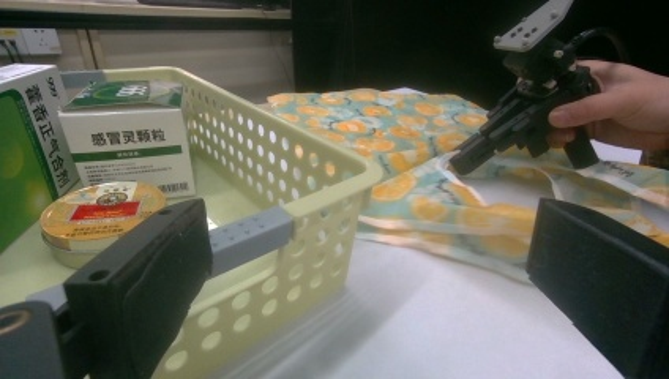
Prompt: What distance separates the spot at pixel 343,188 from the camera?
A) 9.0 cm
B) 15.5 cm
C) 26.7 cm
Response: B) 15.5 cm

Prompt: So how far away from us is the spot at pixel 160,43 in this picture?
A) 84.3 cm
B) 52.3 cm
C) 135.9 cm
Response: C) 135.9 cm

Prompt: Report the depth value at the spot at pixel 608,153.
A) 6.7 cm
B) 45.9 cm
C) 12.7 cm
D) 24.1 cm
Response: B) 45.9 cm

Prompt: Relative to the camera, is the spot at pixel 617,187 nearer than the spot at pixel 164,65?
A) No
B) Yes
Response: B) Yes

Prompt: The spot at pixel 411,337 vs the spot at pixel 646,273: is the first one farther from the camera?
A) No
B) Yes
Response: B) Yes

